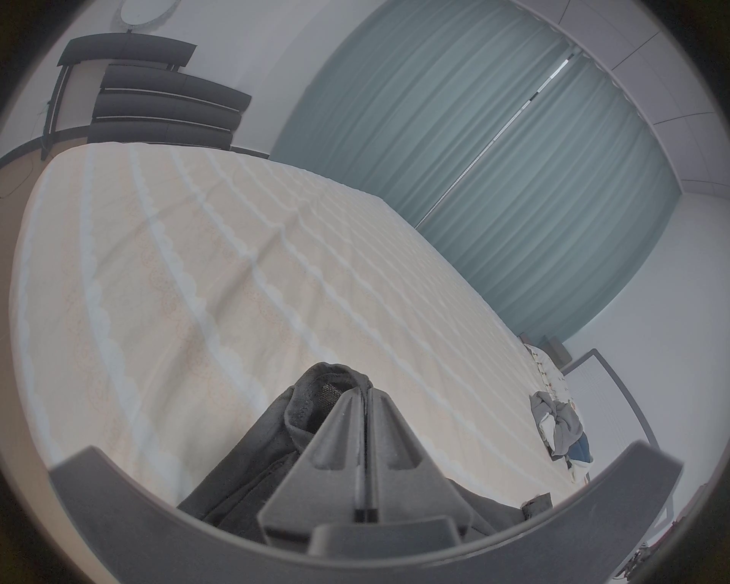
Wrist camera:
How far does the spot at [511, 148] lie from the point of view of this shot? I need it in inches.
41.4 in
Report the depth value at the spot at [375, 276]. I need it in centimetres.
36.5 cm
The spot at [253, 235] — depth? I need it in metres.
0.229 m
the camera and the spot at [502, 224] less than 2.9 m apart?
Yes
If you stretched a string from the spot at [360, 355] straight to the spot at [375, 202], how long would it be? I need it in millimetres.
945 mm
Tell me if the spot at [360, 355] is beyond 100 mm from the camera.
Yes
